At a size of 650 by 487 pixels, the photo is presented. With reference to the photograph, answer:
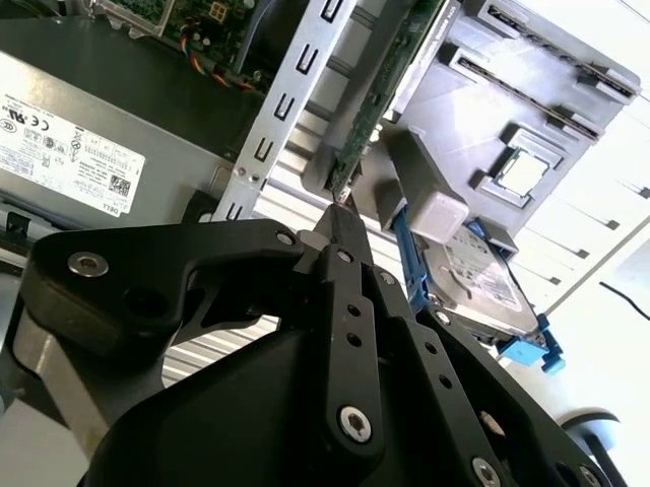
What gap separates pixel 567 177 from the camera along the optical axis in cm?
37.1

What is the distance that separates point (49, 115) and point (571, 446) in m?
0.242

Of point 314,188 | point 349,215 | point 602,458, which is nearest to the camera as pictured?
point 349,215

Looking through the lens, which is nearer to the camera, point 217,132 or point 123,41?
point 217,132

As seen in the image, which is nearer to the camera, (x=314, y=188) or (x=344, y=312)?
(x=344, y=312)

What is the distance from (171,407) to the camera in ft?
0.191

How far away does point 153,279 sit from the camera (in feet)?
0.247

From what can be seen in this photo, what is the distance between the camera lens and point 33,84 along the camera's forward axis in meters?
0.187

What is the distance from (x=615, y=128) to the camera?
347 mm

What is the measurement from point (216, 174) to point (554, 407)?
6.895 feet

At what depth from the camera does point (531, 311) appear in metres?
0.302

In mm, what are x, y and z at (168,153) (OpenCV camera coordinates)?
(-79, -45, 204)

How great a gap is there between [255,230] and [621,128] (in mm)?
377

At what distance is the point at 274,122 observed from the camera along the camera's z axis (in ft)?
0.589

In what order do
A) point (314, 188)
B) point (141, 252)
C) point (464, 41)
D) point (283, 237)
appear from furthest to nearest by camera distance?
point (314, 188)
point (464, 41)
point (283, 237)
point (141, 252)

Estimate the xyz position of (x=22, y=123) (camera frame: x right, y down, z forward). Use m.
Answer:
(-0.149, -0.059, 0.197)

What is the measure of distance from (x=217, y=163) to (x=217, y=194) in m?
0.017

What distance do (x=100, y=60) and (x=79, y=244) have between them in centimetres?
19.9

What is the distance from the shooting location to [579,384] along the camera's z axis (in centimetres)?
174.6

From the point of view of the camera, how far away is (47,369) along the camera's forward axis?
69 mm

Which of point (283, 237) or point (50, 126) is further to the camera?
point (50, 126)

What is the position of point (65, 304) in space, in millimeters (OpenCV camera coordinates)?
(-41, 10, 64)
